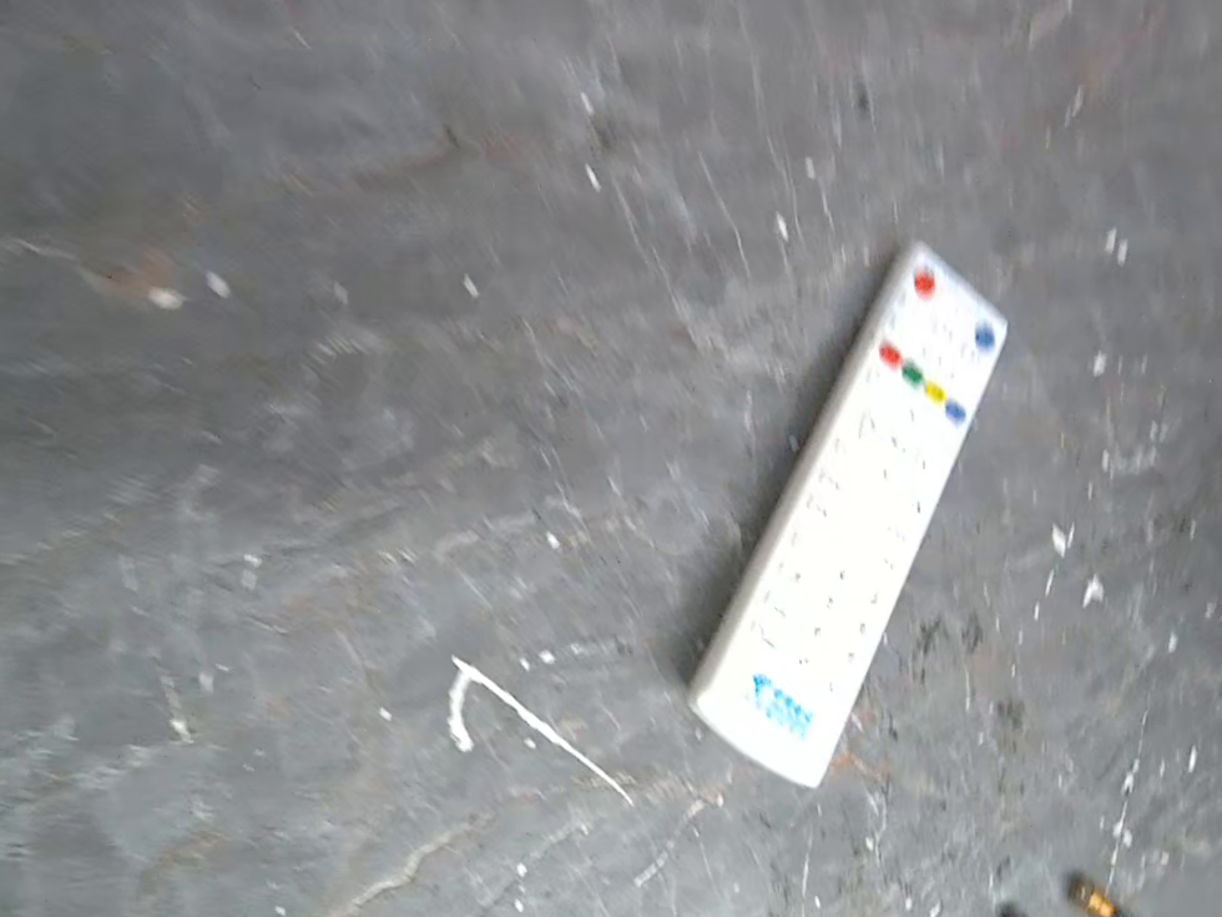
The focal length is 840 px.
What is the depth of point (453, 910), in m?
0.247
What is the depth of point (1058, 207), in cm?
35.4
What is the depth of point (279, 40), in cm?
25.3
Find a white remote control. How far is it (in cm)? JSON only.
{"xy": [791, 650], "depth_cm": 26.5}
